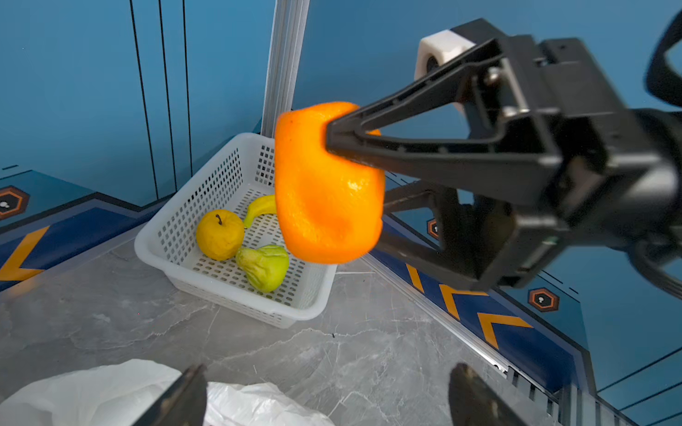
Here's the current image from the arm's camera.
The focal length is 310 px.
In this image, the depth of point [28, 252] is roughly 42.7 cm.
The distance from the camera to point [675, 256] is 13.3 cm.
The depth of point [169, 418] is 7.1 cm.
